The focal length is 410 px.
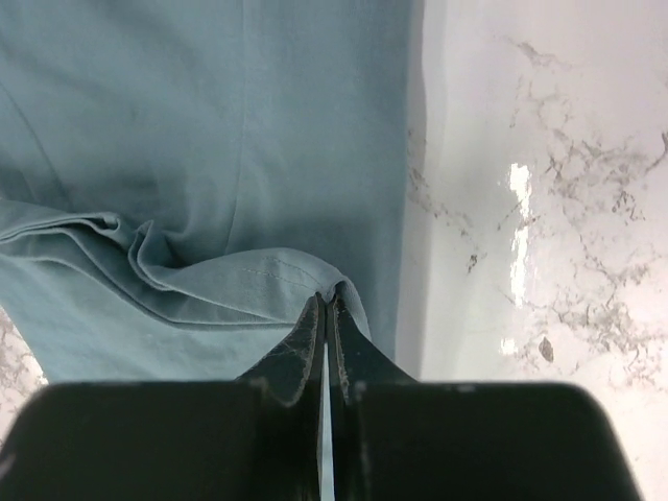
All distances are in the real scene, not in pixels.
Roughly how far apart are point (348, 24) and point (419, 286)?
11.8 cm

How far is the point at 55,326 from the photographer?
0.257 m

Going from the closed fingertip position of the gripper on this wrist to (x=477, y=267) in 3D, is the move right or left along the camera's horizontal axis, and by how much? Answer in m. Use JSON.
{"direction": "right", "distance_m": 0.068}

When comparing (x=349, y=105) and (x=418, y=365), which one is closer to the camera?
(x=349, y=105)

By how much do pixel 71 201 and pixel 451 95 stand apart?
0.221 m

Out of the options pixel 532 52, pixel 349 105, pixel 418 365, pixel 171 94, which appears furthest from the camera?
pixel 418 365

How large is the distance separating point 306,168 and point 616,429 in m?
0.193

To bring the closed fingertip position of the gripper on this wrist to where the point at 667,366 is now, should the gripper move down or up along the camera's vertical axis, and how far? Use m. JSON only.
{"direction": "down", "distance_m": 0.030}

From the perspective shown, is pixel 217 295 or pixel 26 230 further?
pixel 26 230

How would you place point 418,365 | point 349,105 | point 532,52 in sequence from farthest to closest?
point 418,365 → point 349,105 → point 532,52

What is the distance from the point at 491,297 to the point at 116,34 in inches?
8.49

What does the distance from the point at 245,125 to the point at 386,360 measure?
136 mm

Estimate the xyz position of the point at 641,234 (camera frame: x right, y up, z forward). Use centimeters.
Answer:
(12.2, 0.7, 16.0)

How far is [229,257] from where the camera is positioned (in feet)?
0.656

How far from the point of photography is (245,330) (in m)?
0.213

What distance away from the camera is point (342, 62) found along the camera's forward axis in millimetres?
164

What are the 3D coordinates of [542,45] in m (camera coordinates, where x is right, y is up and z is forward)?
(0.076, 0.075, 0.146)

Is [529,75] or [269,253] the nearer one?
[529,75]

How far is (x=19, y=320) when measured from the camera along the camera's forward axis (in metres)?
0.260

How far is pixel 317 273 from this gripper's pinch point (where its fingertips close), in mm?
15

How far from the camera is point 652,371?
7.03 inches

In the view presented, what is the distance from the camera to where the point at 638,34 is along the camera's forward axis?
13.7 cm

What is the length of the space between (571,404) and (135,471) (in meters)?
0.035

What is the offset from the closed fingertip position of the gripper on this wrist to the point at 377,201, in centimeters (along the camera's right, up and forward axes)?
(2.3, 4.3, 3.7)

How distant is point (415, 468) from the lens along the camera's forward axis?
0.098 feet

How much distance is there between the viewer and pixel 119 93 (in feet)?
0.667

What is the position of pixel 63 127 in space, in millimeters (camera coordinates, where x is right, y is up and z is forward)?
(-150, 69, 225)
